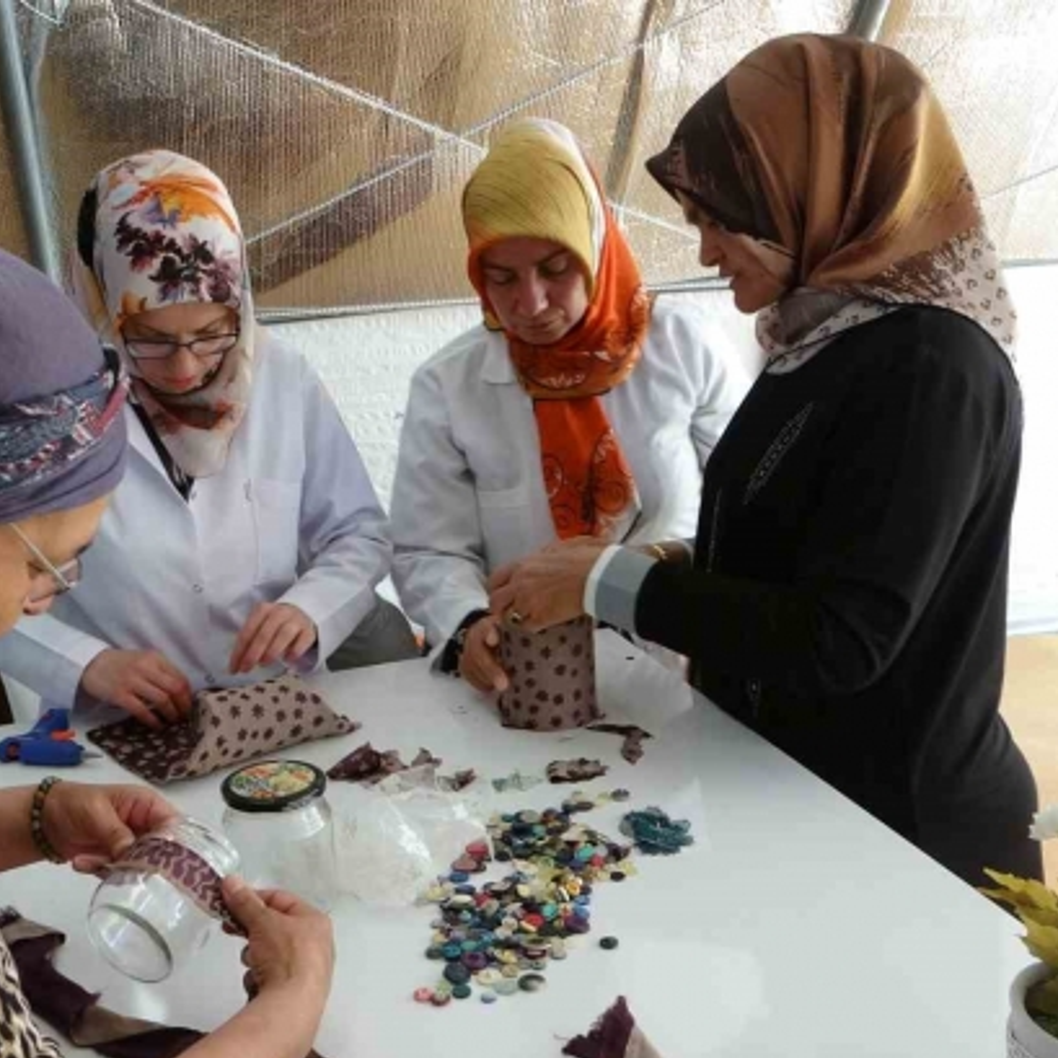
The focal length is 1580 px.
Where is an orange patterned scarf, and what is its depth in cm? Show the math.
Location: (593, 347)
Opposite edges: (531, 120), (609, 539)
Span in the image = sqrt((609 - 531)^2 + (539 - 120)^2) = 426 px
True span ≈ 52.4 cm
Distance from the camera = focal length * true span / span in the image = 1580 * 52.4 / 426 = 194.3 cm
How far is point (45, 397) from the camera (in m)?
0.932
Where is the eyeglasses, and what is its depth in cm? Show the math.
Location: (177, 345)
Opposite edges: (125, 350), (236, 342)
Span in the image = sqrt((236 - 125)^2 + (350 - 342)^2) = 111 px
True span ≈ 12.5 cm
Distance from the camera = focal length * true span / span in the image = 1580 * 12.5 / 111 = 177.9 cm
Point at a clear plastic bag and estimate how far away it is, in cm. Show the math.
Location: (399, 836)
Opposite edges: (337, 873), (474, 795)
Span in the image = sqrt((474 - 337)^2 + (873 - 795)^2) = 158 px
True span ≈ 12.6 cm
Distance from the camera = focal length * true span / span in the image = 1580 * 12.6 / 158 = 126.0 cm
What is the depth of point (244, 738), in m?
1.487
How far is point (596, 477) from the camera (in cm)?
194.6
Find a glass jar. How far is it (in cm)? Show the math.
Location: (161, 898)
Opposite edges: (115, 966), (210, 829)
Span in the image = sqrt((210 - 115)^2 + (966 - 829)^2) = 167 px
True span ≈ 11.5 cm
Distance from the camera = focal length * true span / span in the image = 1580 * 11.5 / 167 = 108.8 cm
